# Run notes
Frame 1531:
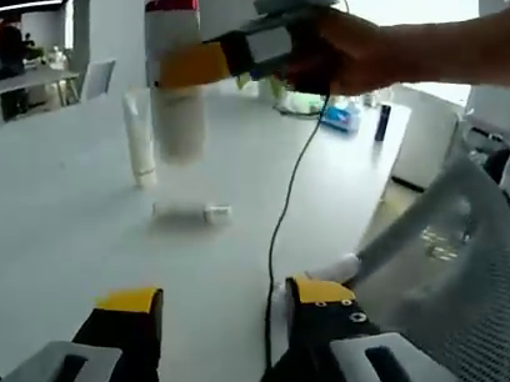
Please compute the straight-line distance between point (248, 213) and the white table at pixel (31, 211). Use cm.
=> About 38.8cm apart.
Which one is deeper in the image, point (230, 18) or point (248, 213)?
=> Farther: point (230, 18)
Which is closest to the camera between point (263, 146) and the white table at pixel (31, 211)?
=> Pretty sure it's the white table at pixel (31, 211).
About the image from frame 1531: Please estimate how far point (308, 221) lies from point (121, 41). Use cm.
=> 308.7cm or so.
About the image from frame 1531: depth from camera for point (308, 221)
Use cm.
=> Depth: 43.9cm.
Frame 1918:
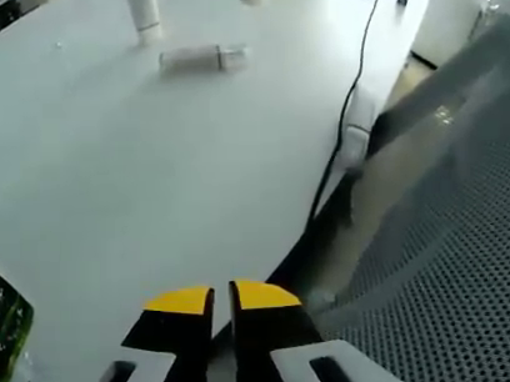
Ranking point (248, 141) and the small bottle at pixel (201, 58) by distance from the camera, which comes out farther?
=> The small bottle at pixel (201, 58) is the more distant one.
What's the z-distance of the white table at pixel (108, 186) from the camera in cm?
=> Somewhere near 23.2cm.
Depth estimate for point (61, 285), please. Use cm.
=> It's about 17.9cm away.
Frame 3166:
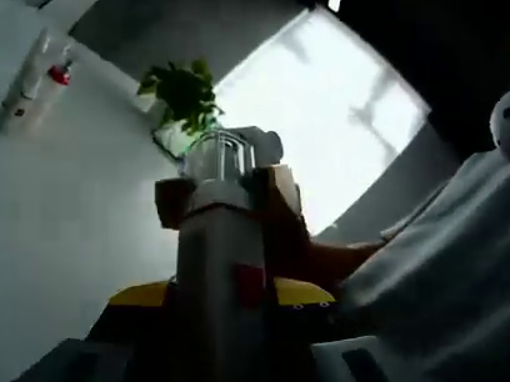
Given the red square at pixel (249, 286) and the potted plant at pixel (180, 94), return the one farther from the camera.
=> The potted plant, I'd say.
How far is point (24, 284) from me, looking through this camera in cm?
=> I'd estimate 18.8cm.
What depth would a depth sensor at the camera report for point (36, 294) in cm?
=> That's 19.6cm.
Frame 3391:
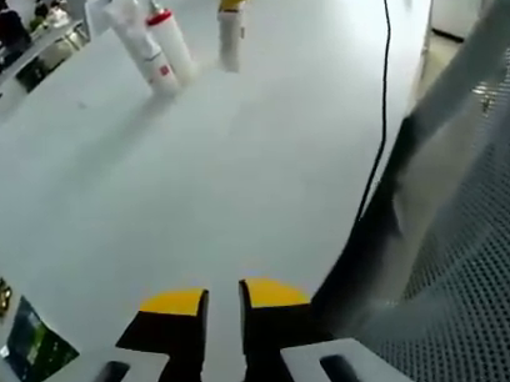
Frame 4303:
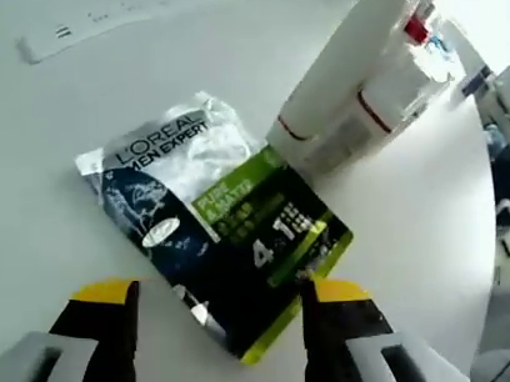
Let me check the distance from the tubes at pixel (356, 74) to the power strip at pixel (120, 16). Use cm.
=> About 23.1cm apart.
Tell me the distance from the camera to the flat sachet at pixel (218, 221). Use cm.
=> Roughly 14.8cm from the viewpoint.
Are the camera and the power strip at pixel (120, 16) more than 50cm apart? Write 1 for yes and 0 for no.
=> 0
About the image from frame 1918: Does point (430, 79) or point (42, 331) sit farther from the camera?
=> point (430, 79)
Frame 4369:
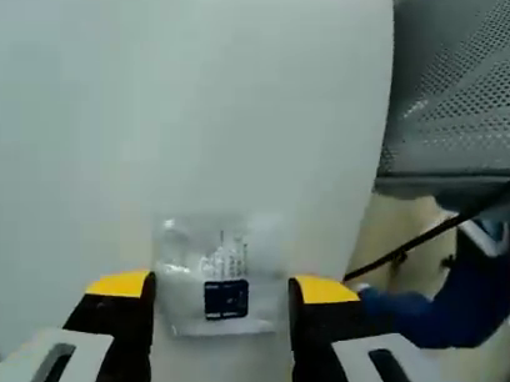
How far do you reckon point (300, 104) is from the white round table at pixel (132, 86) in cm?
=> approx 9.0cm
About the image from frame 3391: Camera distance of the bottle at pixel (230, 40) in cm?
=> It's 27.5cm away.
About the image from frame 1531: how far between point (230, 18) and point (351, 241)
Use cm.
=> It's about 296.9cm.
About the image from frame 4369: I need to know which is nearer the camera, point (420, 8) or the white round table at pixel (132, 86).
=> The white round table at pixel (132, 86), it seems.
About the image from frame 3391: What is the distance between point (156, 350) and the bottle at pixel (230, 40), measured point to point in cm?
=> They're about 30.7cm apart.
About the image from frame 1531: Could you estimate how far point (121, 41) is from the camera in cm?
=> About 241.6cm from the camera.
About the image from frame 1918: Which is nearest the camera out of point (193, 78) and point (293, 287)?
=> Point (293, 287), it seems.
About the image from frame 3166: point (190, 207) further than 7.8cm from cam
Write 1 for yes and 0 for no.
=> 1
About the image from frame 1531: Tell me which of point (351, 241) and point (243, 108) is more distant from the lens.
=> Point (243, 108) lies farther out.
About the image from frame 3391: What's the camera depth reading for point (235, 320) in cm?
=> 20.4cm or so.
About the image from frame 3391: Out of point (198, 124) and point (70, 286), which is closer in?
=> Point (70, 286), by the look of it.
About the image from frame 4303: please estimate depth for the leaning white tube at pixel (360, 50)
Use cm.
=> 9.6cm from the camera.
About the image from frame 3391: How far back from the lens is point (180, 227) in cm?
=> About 26.2cm.
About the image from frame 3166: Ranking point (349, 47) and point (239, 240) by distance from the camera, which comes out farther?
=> Probably point (349, 47).
